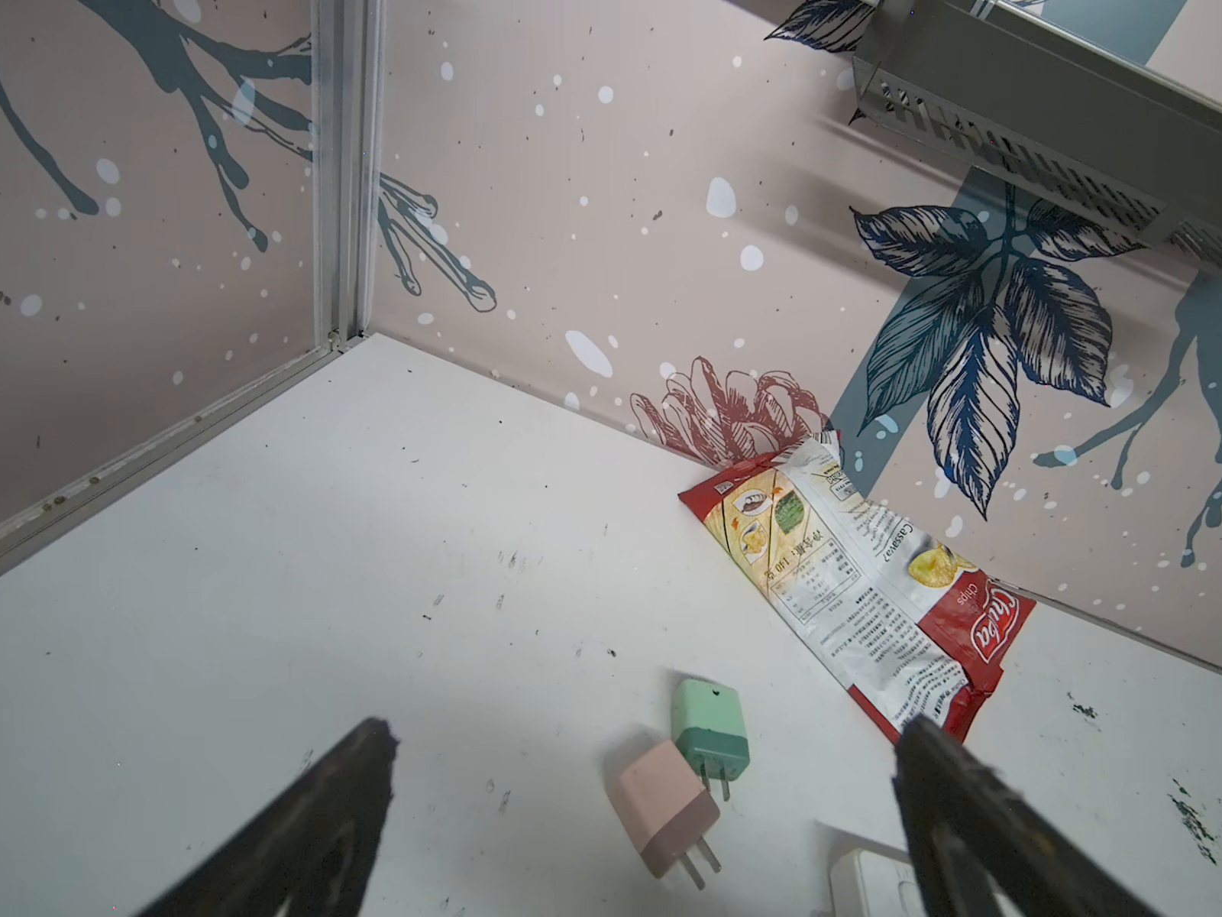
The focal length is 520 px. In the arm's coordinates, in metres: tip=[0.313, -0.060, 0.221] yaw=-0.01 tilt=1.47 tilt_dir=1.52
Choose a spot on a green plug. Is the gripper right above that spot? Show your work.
Green plug: pixel (708, 724)
Spot straight below the gripper: below the image
Error right in the image ≈ 0.112 m
Error up in the image ≈ 0.124 m
Image right, in the arm's axes = (cos(yaw), sin(yaw)) = (cos(-0.01), sin(-0.01)) = (1.000, -0.010)
Image up, in the arm's axes = (-sin(yaw), cos(yaw)) = (0.010, 1.000)
Move = error right × image right + error up × image up = 0.112 × (1.000, -0.010) + 0.124 × (0.010, 1.000) = (0.113, 0.123) m
Goal = tip + move = (0.313, -0.060) + (0.113, 0.123) = (0.426, 0.063) m
Distance to move = √(0.113² + 0.123²) = 0.167 m
Lined up (within 0.02 m)? 0.167 ≥ 0.02, so no
